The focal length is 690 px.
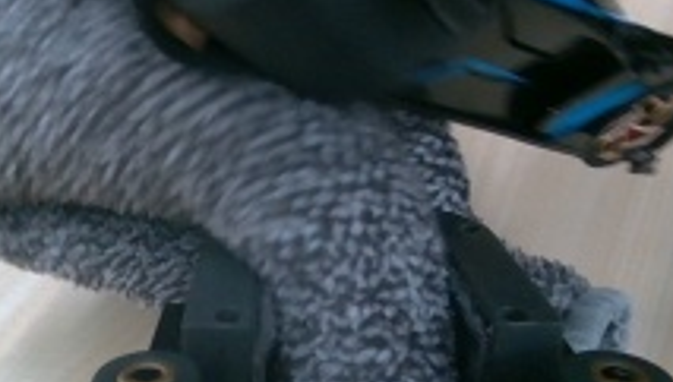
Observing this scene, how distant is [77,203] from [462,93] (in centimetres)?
6.0

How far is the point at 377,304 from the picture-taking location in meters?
0.079

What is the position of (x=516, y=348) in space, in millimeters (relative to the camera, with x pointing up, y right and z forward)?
(-17, 19, 74)

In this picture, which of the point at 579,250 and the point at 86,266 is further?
the point at 579,250

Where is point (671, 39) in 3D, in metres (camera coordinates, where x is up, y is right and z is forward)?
(0.025, 0.056, 0.121)

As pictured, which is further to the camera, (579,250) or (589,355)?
(579,250)

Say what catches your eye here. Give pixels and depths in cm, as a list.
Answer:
- grey cloth (352, 367): 7.6 cm

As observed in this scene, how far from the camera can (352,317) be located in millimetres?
78

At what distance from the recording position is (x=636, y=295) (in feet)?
0.668

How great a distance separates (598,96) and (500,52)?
0.072ft

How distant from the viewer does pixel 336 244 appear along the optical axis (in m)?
0.080

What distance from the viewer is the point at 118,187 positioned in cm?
8.8

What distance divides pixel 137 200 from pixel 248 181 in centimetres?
1.7

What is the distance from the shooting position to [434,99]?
10.9 centimetres

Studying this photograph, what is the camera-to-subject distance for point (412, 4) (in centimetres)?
6.8

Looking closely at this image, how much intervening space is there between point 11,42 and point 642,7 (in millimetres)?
259

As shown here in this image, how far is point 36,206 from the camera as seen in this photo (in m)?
0.096

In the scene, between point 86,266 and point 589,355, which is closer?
point 589,355
